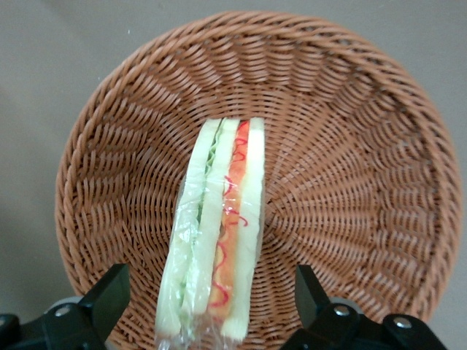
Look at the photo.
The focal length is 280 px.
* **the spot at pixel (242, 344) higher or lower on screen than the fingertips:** lower
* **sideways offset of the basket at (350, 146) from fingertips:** 10.9 centimetres to the right
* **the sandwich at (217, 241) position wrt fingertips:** 0.2 centimetres to the right; 1.9 centimetres up; 0.4 centimetres back
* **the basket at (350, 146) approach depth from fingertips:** 8.3 centimetres
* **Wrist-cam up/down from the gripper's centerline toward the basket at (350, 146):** up
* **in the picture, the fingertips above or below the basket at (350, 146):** below
